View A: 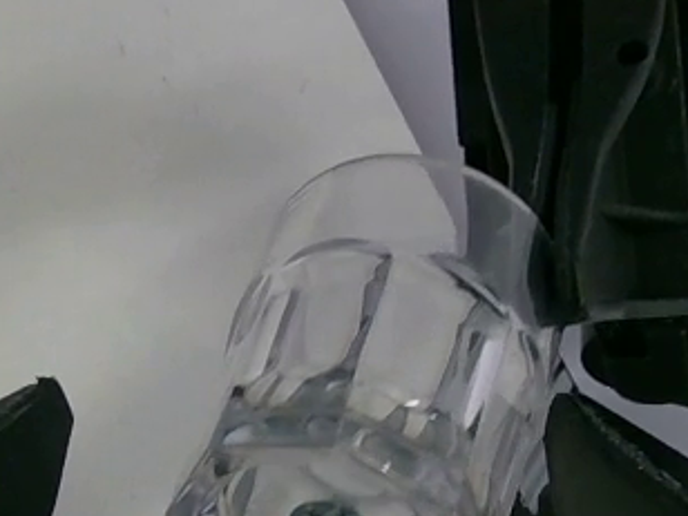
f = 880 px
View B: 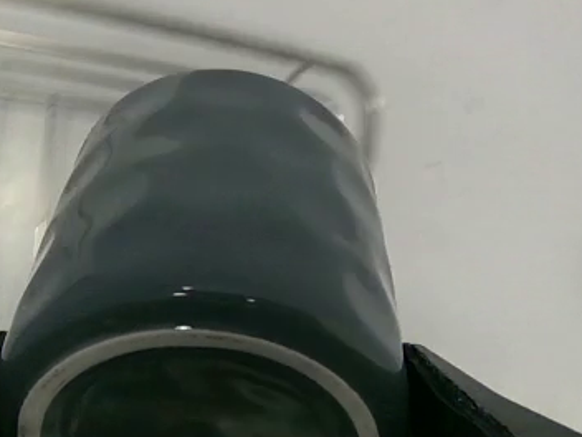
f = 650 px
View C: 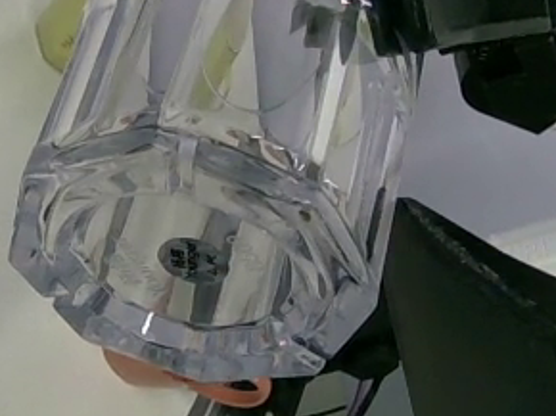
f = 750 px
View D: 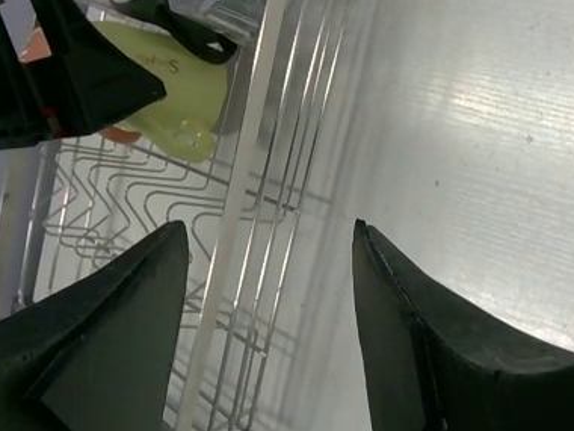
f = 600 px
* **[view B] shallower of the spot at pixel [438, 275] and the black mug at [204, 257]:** the black mug at [204, 257]
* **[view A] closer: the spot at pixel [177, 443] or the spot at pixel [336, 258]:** the spot at pixel [336, 258]
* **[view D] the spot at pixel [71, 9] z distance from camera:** 33.4 centimeters
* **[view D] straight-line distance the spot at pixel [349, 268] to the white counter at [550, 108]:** 17.2 centimeters
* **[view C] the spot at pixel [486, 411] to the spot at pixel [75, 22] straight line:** 51.5 centimeters
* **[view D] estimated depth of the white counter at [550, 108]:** 33.2 centimeters
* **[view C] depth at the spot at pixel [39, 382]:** 49.4 centimeters
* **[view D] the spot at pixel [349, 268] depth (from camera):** 42.5 centimeters
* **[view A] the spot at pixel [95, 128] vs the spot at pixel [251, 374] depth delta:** 41.5 centimeters
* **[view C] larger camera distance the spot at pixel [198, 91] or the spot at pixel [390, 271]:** the spot at pixel [390, 271]
